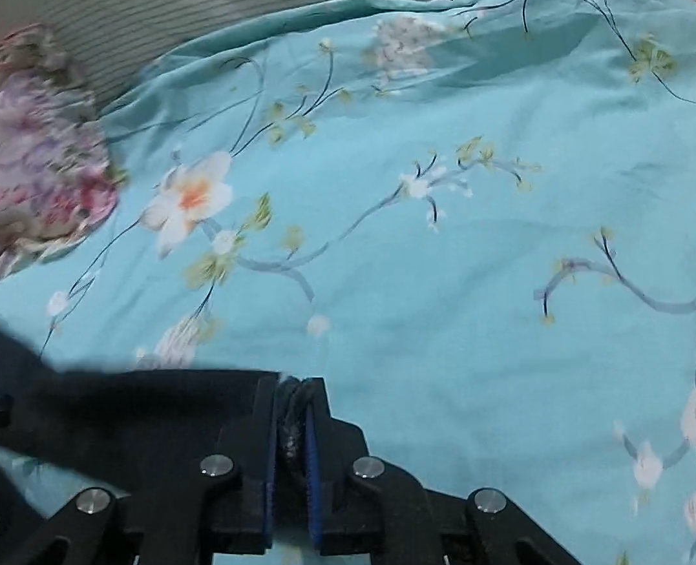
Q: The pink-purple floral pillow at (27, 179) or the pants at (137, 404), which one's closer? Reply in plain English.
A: The pants is in front.
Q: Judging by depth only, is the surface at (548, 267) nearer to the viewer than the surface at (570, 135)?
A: yep
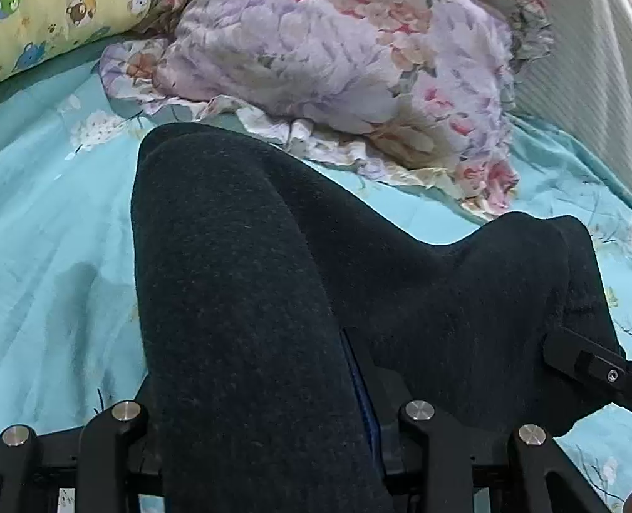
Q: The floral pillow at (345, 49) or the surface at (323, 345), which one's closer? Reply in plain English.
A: The surface at (323, 345) is in front.
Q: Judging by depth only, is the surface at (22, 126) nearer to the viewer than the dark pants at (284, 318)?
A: nope
